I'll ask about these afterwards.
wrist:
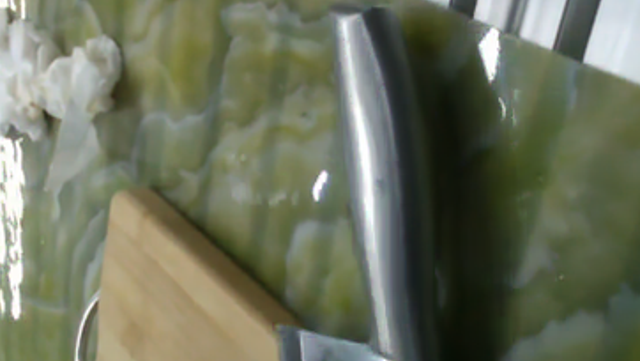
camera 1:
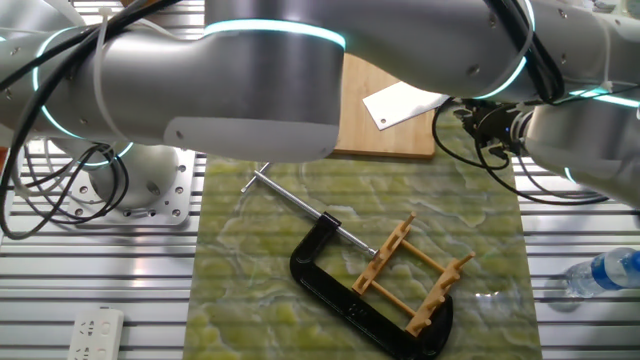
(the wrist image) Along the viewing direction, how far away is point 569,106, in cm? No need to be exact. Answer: 22 cm
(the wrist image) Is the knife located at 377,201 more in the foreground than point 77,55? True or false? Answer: true
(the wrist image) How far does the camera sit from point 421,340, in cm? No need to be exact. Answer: 22 cm
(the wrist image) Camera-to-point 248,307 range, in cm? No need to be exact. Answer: 32 cm
